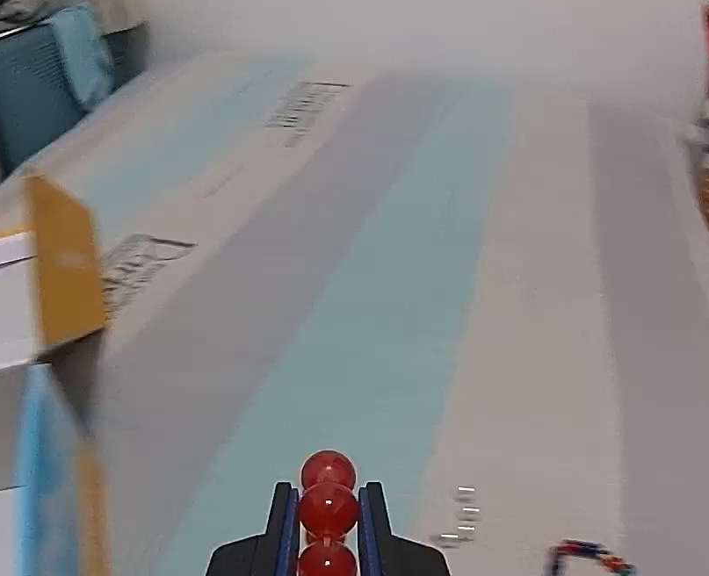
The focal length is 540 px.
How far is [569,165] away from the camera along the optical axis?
827 millimetres

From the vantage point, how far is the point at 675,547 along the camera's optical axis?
1.011 feet

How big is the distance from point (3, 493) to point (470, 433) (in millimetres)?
374

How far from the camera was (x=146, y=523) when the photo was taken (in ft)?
1.074

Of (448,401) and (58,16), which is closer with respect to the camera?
(448,401)

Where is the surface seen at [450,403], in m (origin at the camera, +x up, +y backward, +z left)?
(-0.092, -0.427, -0.078)

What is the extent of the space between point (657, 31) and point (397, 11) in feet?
1.826

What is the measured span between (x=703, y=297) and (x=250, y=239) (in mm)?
564

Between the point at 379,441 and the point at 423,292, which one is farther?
the point at 423,292

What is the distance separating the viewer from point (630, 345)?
19.54 inches

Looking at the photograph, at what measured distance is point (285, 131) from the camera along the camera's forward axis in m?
0.927

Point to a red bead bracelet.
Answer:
[326, 559]

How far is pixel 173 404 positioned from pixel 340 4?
100.6 centimetres

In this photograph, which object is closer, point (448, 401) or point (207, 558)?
point (207, 558)

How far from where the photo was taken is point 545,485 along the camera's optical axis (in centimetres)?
35.8

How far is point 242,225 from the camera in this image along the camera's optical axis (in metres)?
0.675

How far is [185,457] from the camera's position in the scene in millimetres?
376

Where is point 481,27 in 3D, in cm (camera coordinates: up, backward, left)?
(56.4, -104.3, -27.1)

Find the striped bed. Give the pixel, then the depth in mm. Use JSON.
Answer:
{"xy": [407, 324], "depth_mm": 513}
